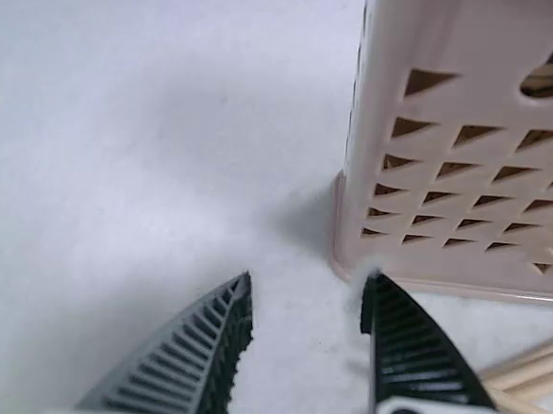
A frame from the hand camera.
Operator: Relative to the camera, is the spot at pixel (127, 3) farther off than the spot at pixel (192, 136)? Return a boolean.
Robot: True
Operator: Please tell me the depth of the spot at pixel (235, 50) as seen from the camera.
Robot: 29.4 cm
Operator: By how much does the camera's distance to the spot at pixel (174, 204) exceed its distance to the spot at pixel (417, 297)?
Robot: 3.5 cm
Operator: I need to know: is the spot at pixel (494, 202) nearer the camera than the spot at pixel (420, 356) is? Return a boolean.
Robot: False
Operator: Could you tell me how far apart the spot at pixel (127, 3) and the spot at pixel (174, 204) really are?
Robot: 19.2 cm
